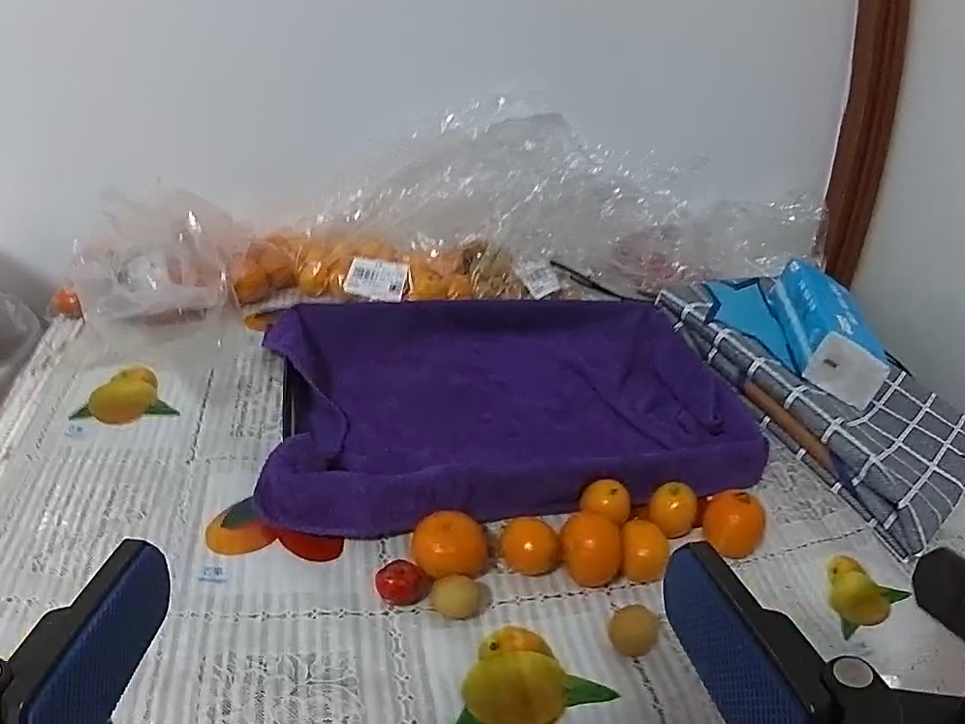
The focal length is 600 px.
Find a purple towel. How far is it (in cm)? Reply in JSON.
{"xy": [484, 408], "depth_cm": 43.8}
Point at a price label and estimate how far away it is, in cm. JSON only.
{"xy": [371, 277], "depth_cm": 55.7}
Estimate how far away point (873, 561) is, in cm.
32.0
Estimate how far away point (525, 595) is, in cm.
30.9
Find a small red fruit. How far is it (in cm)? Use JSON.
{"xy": [404, 583], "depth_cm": 29.3}
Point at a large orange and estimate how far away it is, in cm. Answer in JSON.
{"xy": [447, 540], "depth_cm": 30.5}
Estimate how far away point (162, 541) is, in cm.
31.8
